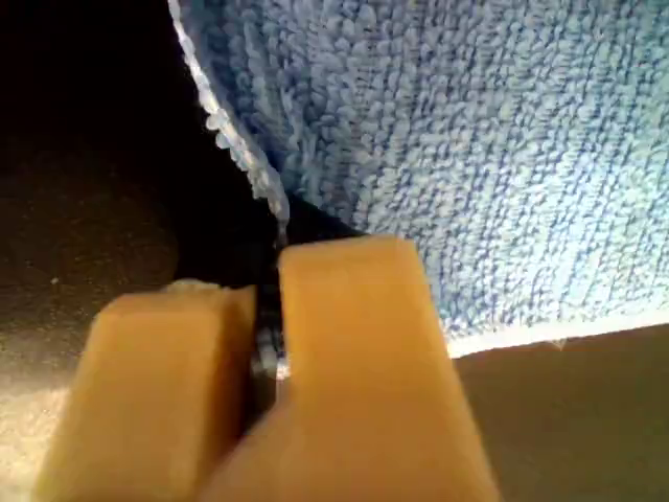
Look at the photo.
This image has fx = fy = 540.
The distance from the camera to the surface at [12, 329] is 157 mm.
